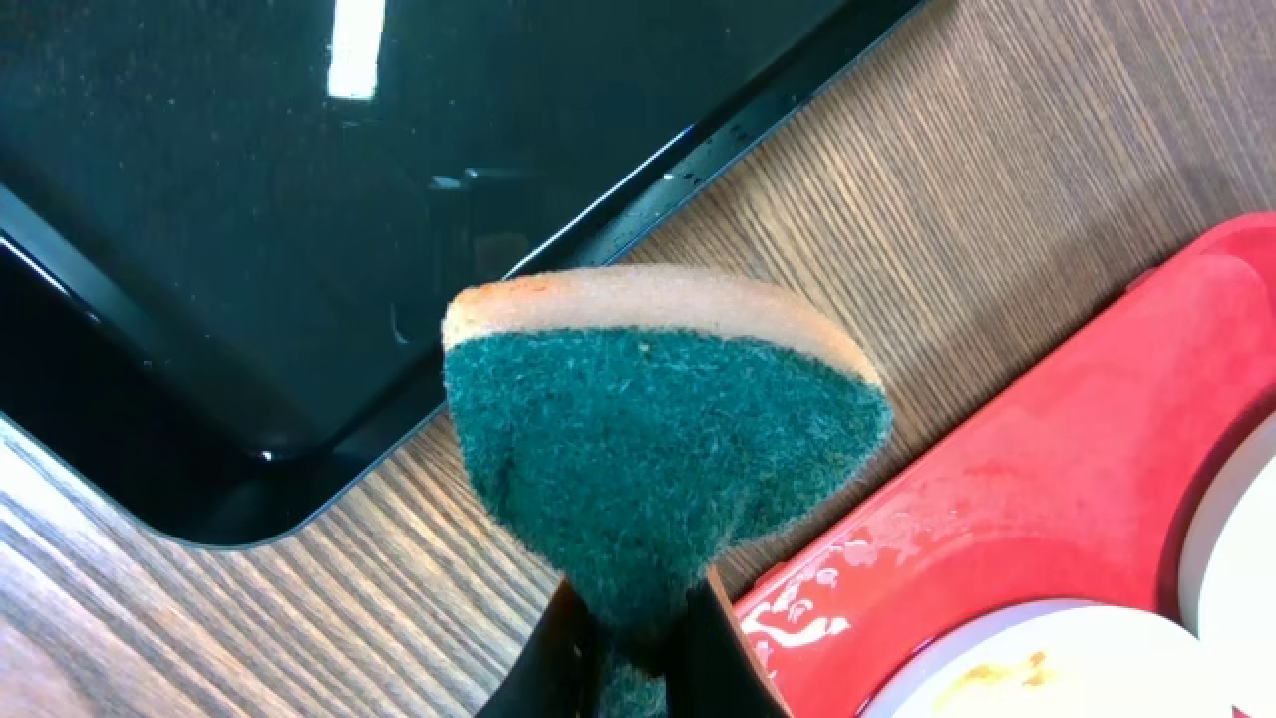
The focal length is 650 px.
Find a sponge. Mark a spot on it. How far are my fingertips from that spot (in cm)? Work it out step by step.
Where the fingertips would meet: at (632, 589), depth ≈ 9.5 cm
Sponge: at (670, 409), depth ≈ 7.0 cm
Forward = object depth − fingertip depth = 7.0 − 9.5 = -2.5 cm
Right of the fingertips ≈ 0.4 cm
Down from the fingertips ≈ -2.8 cm
Total distance = √(forward² + right² + down²) = √((-2.5)² + 0.4² + (-2.8)²) = 3.8 cm
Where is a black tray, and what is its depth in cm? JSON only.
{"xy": [220, 489], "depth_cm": 15.9}
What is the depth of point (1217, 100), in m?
0.225
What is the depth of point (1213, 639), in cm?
26.2
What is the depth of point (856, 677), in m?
0.241
